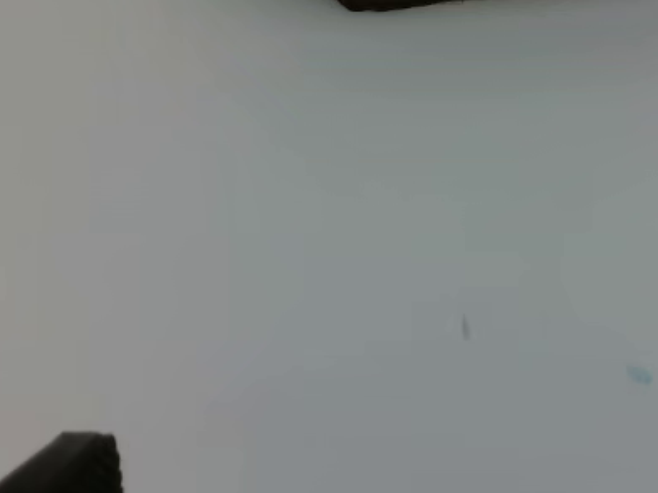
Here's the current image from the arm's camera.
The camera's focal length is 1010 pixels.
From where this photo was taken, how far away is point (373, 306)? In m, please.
0.438 metres
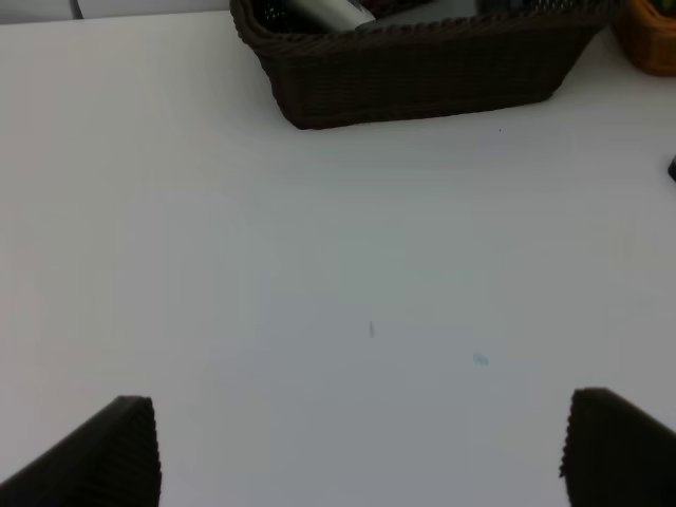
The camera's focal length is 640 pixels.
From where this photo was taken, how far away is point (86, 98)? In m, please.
0.557 metres
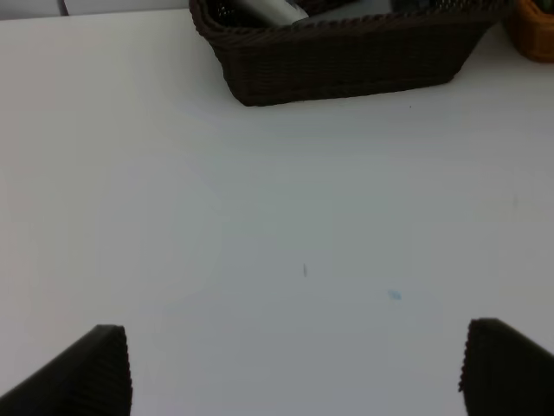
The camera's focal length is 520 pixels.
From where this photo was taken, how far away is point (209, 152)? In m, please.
0.504 metres
